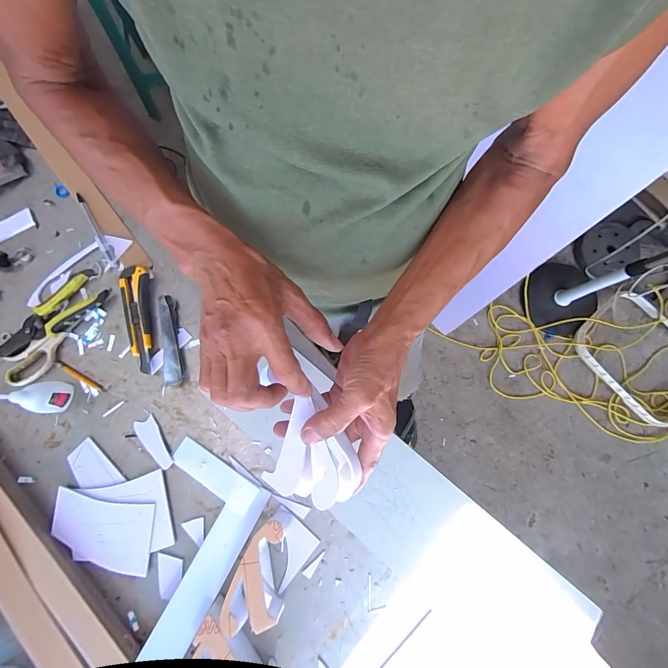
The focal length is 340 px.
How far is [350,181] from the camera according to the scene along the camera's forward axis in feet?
0.884

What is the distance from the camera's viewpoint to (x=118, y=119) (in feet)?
0.986

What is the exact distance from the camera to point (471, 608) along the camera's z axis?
17.56 inches

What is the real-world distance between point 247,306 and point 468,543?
1.455 feet

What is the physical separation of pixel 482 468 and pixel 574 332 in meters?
0.605

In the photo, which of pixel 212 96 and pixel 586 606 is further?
pixel 586 606

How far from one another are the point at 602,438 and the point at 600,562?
15.98 inches

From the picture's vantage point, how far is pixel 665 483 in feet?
3.815

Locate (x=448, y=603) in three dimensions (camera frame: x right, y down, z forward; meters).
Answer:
(0.150, 0.354, 0.445)

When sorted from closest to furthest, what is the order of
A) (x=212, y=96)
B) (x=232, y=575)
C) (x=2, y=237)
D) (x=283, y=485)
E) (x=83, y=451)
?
(x=212, y=96) → (x=283, y=485) → (x=232, y=575) → (x=83, y=451) → (x=2, y=237)

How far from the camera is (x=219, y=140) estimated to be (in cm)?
28.6

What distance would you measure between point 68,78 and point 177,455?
1.433 feet

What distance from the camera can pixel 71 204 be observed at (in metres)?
0.567

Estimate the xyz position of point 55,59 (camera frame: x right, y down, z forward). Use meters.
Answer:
(-0.222, -0.219, 0.270)

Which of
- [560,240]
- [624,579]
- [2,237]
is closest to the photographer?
[2,237]

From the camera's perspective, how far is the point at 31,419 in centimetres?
50.3

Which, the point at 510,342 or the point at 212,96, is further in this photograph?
the point at 510,342

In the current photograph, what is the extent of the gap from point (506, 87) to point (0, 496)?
0.719 meters

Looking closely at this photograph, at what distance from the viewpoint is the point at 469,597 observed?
1.468 ft

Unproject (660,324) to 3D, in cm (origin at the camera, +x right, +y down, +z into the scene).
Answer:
(116.7, -3.5, 121.3)

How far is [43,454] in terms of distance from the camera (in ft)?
1.617

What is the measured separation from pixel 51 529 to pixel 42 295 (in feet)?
1.125

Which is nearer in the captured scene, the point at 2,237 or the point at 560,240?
the point at 2,237
